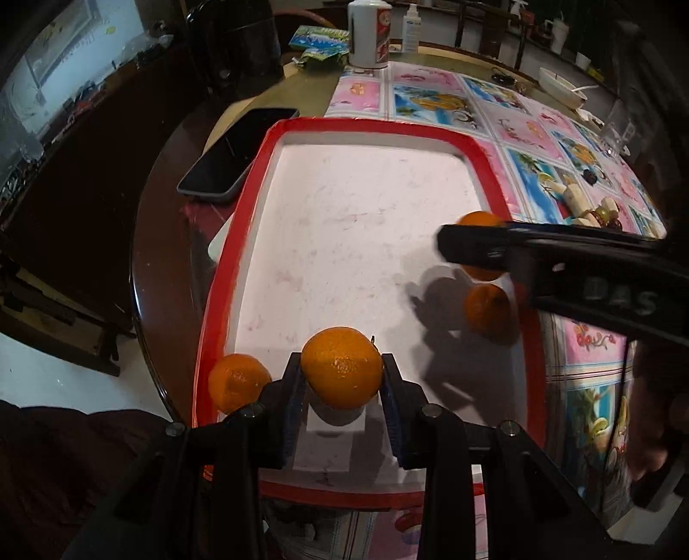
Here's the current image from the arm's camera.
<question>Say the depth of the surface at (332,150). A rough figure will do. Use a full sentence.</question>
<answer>In this image, the depth of the surface at (332,150) is roughly 24 centimetres.</answer>
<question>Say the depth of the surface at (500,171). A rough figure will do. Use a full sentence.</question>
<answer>In this image, the depth of the surface at (500,171) is roughly 24 centimetres.</answer>
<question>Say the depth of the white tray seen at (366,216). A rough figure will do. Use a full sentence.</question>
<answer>In this image, the depth of the white tray seen at (366,216) is roughly 20 centimetres.</answer>
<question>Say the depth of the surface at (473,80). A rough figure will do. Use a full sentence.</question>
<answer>In this image, the depth of the surface at (473,80) is roughly 37 centimetres.</answer>
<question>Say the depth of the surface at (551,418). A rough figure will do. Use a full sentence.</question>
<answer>In this image, the depth of the surface at (551,418) is roughly 13 centimetres.</answer>
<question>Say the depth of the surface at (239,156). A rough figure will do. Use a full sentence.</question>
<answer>In this image, the depth of the surface at (239,156) is roughly 24 centimetres.</answer>
